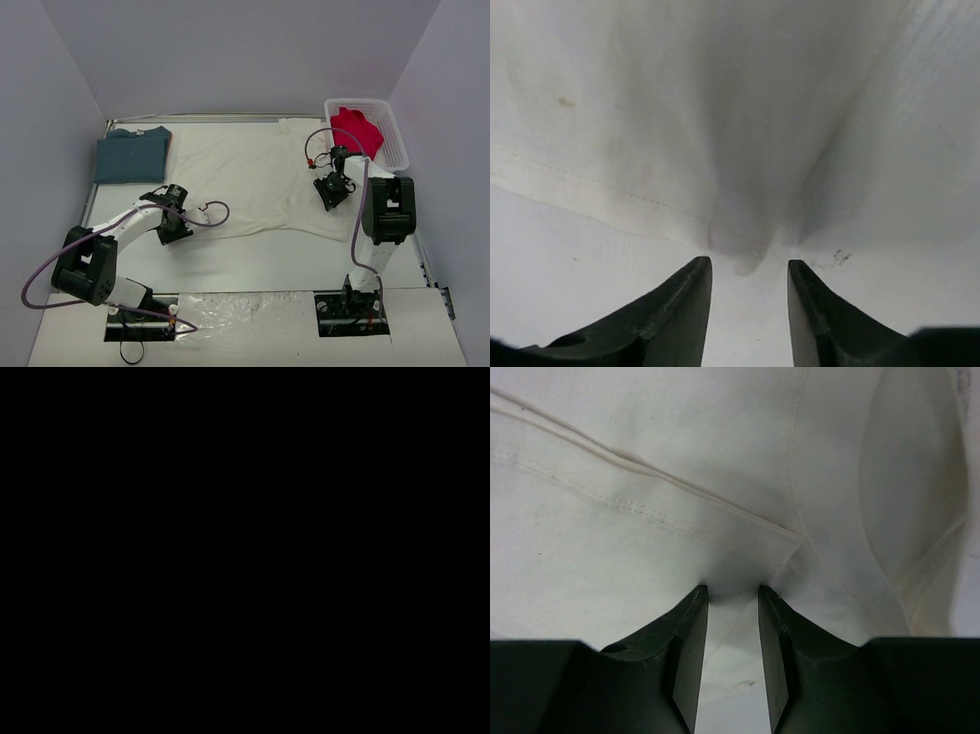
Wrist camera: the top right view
- From where this photo was taken, how far away is the hem at x=743, y=259?
- 6.6in
